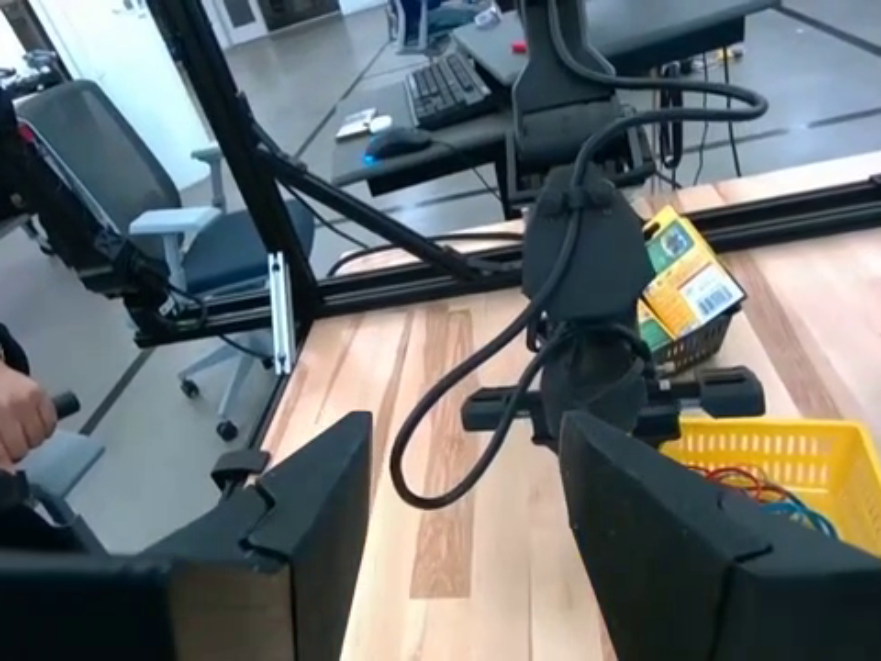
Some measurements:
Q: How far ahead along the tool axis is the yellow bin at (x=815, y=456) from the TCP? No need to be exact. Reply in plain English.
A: 262 millimetres in the pointing direction.
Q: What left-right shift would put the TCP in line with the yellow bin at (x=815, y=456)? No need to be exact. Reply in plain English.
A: It comes to 271 millimetres right.
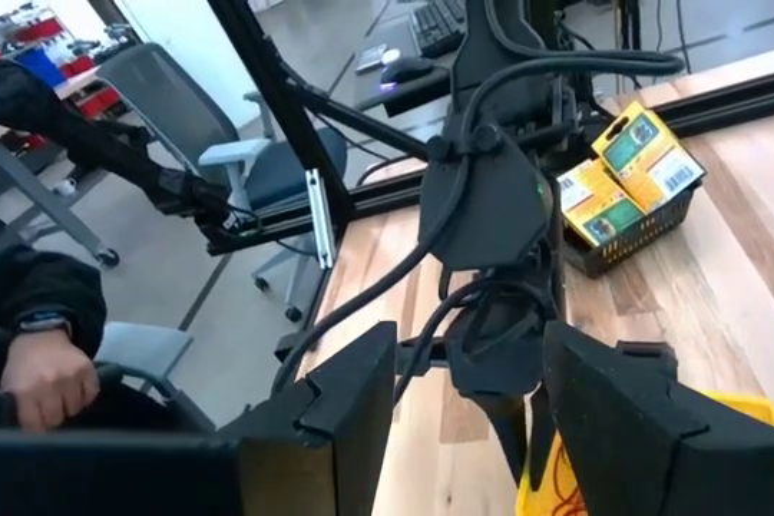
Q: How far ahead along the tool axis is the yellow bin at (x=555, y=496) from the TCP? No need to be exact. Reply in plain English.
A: 144 millimetres in the pointing direction.
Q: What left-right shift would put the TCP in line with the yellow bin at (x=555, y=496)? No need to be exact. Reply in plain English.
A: It comes to 76 millimetres right.
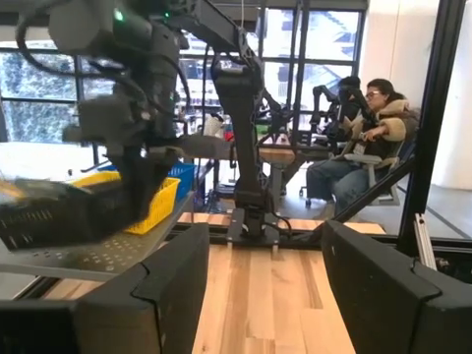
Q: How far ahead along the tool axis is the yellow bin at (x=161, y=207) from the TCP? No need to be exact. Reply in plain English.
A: 349 millimetres in the pointing direction.
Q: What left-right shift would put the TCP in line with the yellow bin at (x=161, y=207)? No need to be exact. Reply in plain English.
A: It comes to 133 millimetres left.
